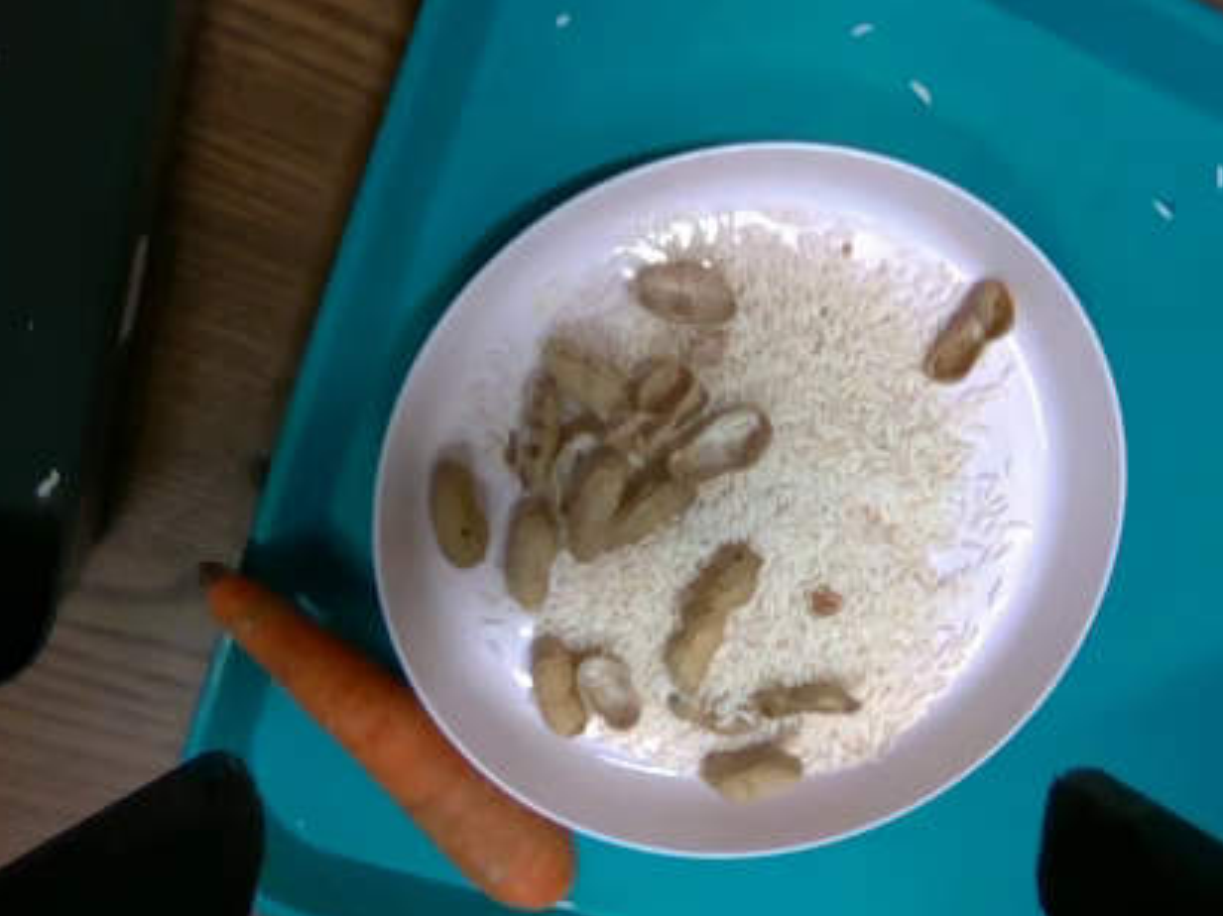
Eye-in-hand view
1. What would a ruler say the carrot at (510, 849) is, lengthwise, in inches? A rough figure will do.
It's 5 inches long.
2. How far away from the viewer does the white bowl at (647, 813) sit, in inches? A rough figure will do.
Around 10 inches.
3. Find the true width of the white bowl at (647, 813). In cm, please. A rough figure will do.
I'd say 18 centimetres.
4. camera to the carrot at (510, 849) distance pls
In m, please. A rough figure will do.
Looks like 0.25 metres.
